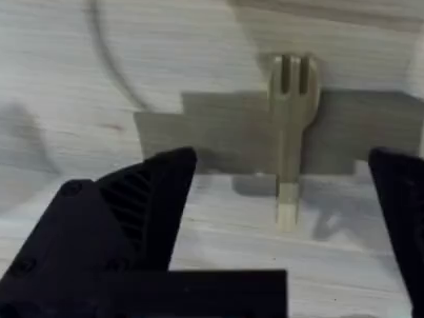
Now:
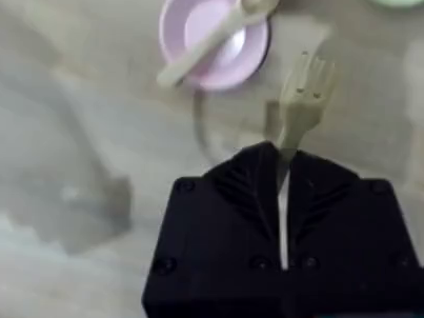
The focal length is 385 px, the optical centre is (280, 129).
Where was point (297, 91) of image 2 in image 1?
moved
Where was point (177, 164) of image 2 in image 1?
[86, 76]
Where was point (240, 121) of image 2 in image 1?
out of view
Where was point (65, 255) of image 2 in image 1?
out of view
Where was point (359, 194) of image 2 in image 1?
on the gripper
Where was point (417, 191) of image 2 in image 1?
out of view
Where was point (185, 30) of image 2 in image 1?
out of view
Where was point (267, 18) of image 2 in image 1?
out of view
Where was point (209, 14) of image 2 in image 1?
out of view
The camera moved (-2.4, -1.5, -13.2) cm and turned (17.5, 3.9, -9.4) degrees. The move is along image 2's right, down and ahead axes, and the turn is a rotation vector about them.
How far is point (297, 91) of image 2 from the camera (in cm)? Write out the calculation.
In image 1: it moved, so can't triangulate
Estimated depth: about 19.2 cm
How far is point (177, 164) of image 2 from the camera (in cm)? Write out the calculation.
In image 1: (86, 76)
Lens distortion: small
With the camera's turn undone = (86, 76) rotated by (-17.5, -3.9, 9.4) degrees = (56, 160)
Parallax in x = 56 - 177 = -121 px
Pixels from centre = 56 - 280 = -224 px
Depth = (focal length * move right - pixels from centre * move ahead) / parallax = (385 * (-2.4) - (-224) * (-13.2)) / (-121) = (-924 - 2956.8) / (-121) = -3880.8 / (-121) = 32.1 cm
